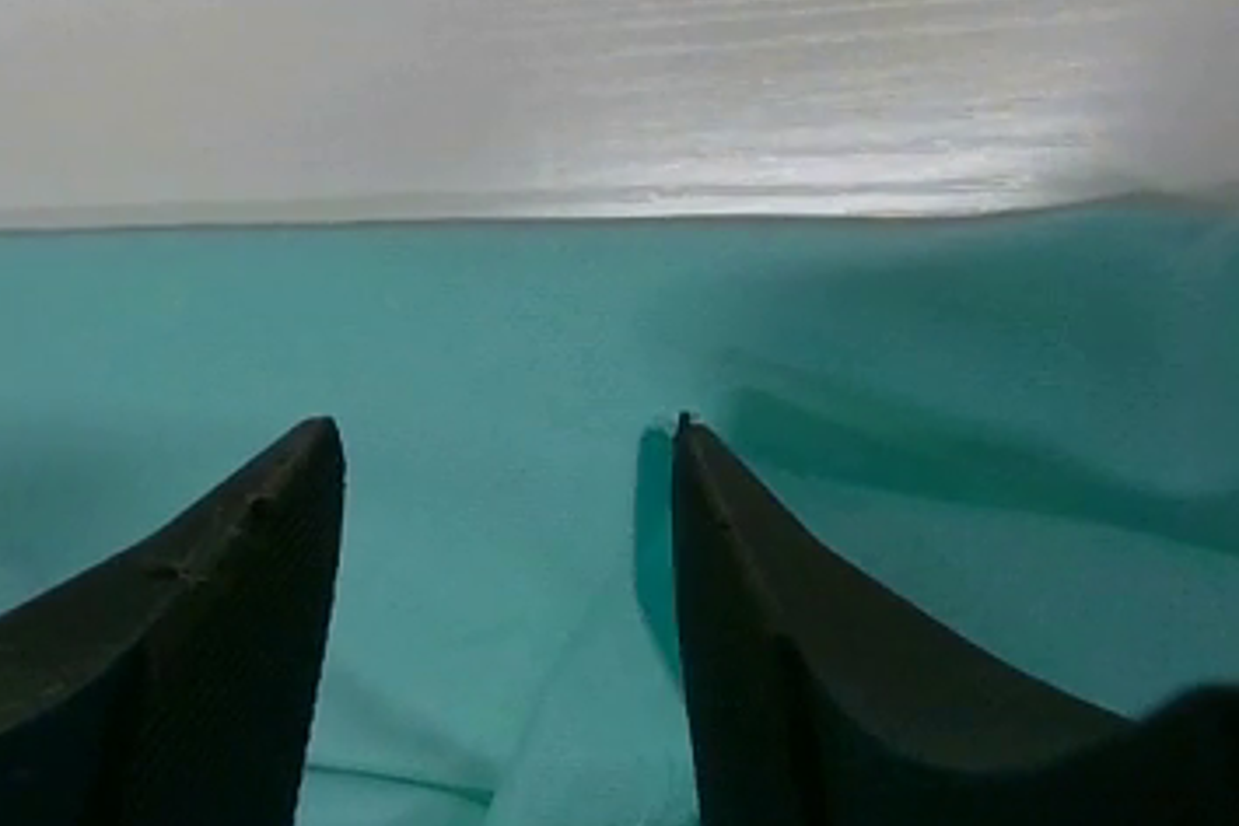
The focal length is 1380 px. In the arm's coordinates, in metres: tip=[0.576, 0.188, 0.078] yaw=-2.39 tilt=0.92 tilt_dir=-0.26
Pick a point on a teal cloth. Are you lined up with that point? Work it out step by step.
Teal cloth: pixel (1160, 446)
Where the gripper would land if lowered vertically: (726, 377)
Error right in the image ≈ 0.056 m
Error up in the image ≈ -0.002 m
Image right, in the arm's axes = (cos(yaw), sin(yaw)) = (cos(-2.39), sin(-2.39)) = (-0.731, -0.683)
Image up, in the arm's axes = (-sin(yaw), cos(yaw)) = (0.683, -0.731)
Move = error right × image right + error up × image up = 0.056 × (-0.731, -0.683) + (-0.002) × (0.683, -0.731) = (-0.042, -0.037) m
Goal = tip + move = (0.576, 0.188) + (-0.042, -0.037) = (0.534, 0.151) m
Distance to move = √((-0.042)² + (-0.037)²) = 0.056 m
Lined up (within 0.02 m)? 0.056 ≥ 0.02, so no
